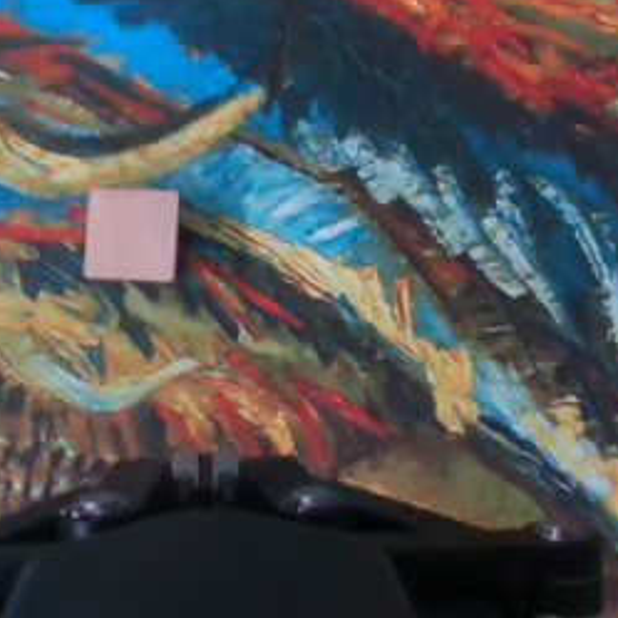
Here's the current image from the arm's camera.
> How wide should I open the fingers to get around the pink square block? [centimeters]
approximately 2.8 centimetres
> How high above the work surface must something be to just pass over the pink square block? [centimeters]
approximately 2.9 centimetres
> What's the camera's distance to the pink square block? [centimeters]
approximately 36.3 centimetres
